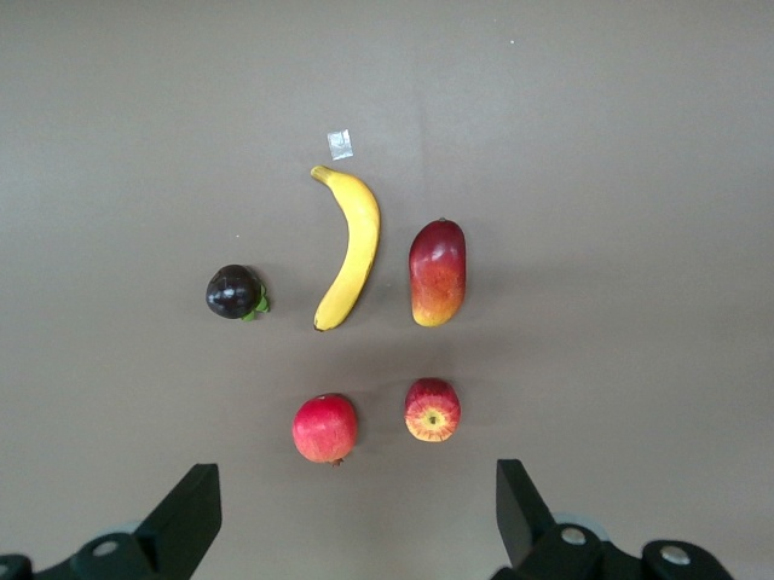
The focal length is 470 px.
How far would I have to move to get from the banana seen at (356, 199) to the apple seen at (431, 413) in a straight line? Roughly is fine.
It's about 25 centimeters.
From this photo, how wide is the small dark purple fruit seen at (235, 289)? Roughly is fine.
6 centimeters or so.
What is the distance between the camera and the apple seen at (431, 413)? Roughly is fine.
It's 53 centimeters away.
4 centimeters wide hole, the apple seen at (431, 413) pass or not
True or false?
False.
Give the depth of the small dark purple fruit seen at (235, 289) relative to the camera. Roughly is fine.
I'd estimate 52 centimeters.
